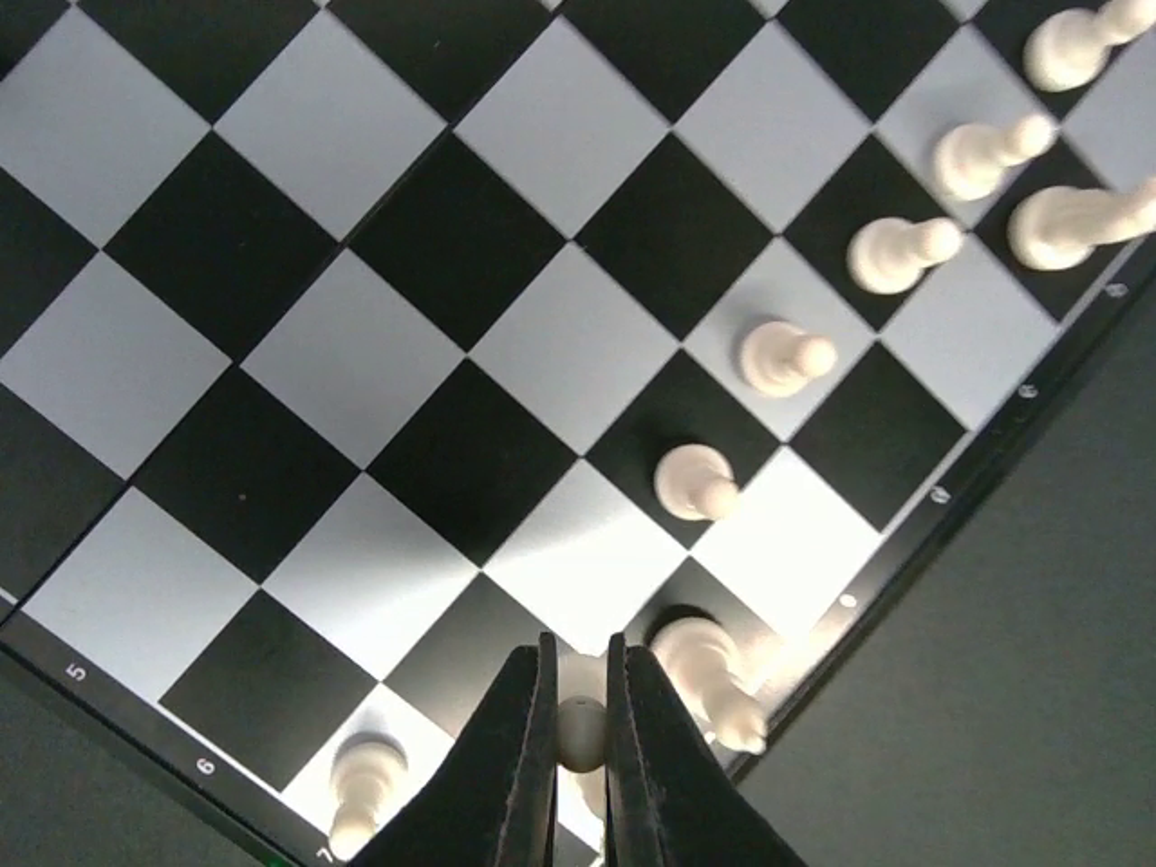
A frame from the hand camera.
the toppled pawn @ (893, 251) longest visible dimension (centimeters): 2.2
